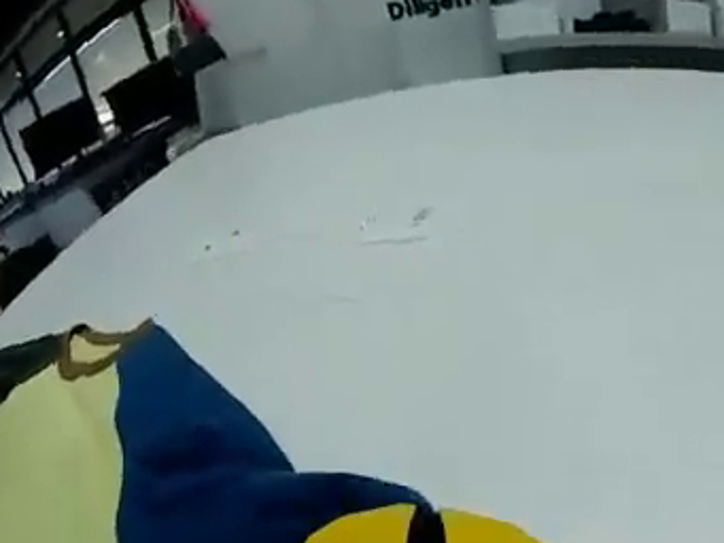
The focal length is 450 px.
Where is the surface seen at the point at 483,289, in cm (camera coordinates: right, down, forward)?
(7.6, 1.1, 27.4)

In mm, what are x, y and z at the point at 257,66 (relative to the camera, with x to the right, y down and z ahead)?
(-561, -1064, 2124)

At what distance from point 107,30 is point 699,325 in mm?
4517

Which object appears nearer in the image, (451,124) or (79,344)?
(79,344)

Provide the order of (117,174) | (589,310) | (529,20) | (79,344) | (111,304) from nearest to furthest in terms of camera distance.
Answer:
(589,310)
(79,344)
(111,304)
(529,20)
(117,174)

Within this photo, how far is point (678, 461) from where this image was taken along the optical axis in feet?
0.46

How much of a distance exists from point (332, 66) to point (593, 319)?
2.50 meters

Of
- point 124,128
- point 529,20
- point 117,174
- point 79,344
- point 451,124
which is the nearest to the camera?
point 79,344

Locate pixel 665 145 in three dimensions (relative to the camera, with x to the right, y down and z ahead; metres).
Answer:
(0.314, -0.141, 0.382)

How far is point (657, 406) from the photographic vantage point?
16.6cm

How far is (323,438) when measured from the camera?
214mm

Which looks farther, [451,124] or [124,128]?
[124,128]

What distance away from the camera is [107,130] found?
3605 millimetres

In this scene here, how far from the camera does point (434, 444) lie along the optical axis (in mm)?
192

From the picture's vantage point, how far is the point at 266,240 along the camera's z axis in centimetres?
43.0

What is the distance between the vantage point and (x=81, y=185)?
1860mm

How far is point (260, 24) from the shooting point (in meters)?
2.21

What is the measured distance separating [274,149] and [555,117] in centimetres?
45.6

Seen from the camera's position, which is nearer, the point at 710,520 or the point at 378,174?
the point at 710,520

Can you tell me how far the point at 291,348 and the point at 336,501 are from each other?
5.39 inches

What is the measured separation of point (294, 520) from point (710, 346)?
218mm

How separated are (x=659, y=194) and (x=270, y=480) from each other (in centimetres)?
35.0

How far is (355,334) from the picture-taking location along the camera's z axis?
10.78 inches
